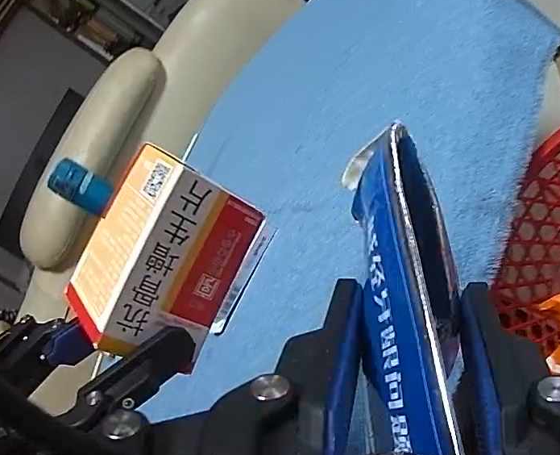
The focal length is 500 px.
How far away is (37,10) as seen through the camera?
421.9cm

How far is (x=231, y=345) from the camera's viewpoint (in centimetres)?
44.3

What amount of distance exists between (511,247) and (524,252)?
13 millimetres

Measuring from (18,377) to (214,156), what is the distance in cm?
62.7

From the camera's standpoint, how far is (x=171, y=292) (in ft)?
0.636

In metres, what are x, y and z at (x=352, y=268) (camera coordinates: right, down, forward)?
(0.049, 0.028, 0.335)

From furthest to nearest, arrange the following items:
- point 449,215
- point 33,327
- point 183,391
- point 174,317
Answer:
point 183,391, point 449,215, point 33,327, point 174,317

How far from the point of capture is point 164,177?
187 millimetres

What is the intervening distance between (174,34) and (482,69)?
3.078ft

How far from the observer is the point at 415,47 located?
1.350ft

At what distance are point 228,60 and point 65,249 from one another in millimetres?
560

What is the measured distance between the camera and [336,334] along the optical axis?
9.9 cm

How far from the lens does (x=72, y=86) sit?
4445mm

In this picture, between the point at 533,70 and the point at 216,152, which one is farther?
the point at 216,152

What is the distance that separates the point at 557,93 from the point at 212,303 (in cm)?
44.9

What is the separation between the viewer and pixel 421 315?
91 mm

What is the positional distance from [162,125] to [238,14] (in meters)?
0.322

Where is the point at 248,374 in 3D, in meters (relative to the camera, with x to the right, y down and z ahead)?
(-0.029, 0.119, 0.392)

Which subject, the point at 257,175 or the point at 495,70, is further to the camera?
the point at 257,175

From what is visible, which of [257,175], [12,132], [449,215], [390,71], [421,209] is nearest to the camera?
[421,209]

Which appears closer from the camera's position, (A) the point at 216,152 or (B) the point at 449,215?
(B) the point at 449,215

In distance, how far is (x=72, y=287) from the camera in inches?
8.26

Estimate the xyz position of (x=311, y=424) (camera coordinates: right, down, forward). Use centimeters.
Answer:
(0.4, 3.3, 7.9)
